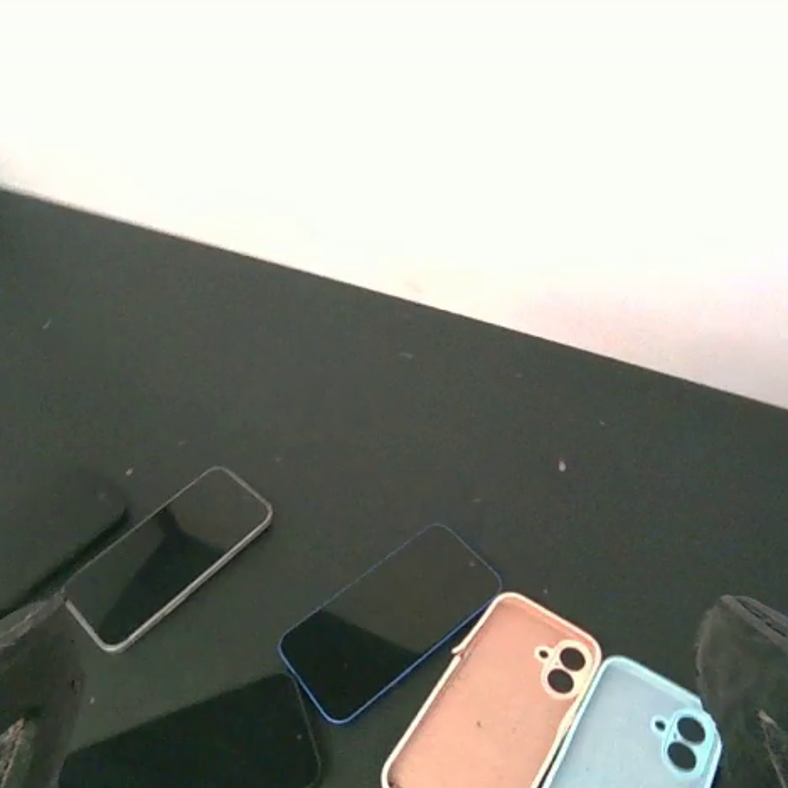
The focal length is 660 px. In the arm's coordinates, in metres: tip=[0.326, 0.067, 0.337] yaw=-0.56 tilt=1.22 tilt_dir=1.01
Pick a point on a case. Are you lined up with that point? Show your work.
Case: at (615, 761)
Spot straight below the gripper: below the picture
Error right in the picture: about 0.135 m
Error up in the picture: about 0.071 m
Picture right, in the arm's axes = (cos(yaw), sin(yaw)) = (cos(-0.56), sin(-0.56)) = (0.847, -0.531)
Picture up, in the arm's axes = (-sin(yaw), cos(yaw)) = (0.531, 0.847)
Move = error right * picture right + error up * picture up = 0.135 * (0.847, -0.531) + 0.071 * (0.531, 0.847) = (0.152, -0.012) m
Target = tip + move = (0.326, 0.067) + (0.152, -0.012) = (0.478, 0.055) m
Length of the move = sqrt(0.152^2 + (-0.012)^2) = 0.152 m
Lined up (within 0.02 m)? 0.152 >= 0.02, so no
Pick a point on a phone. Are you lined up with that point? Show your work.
Phone: at (383, 623)
Spot straight below the gripper: below the picture
Error right in the picture: about 0.001 m
Error up in the picture: about 0.155 m
Picture right, in the arm's axes = (cos(yaw), sin(yaw)) = (cos(-0.56), sin(-0.56)) = (0.847, -0.531)
Picture up, in the arm's axes = (-sin(yaw), cos(yaw)) = (0.531, 0.847)
Move = error right * picture right + error up * picture up = 0.001 * (0.847, -0.531) + 0.155 * (0.531, 0.847) = (0.083, 0.131) m
Target = tip + move = (0.326, 0.067) + (0.083, 0.131) = (0.409, 0.198) m
Length of the move = sqrt(0.083^2 + 0.131^2) = 0.155 m
Lined up (within 0.02 m)? 0.155 >= 0.02, so no
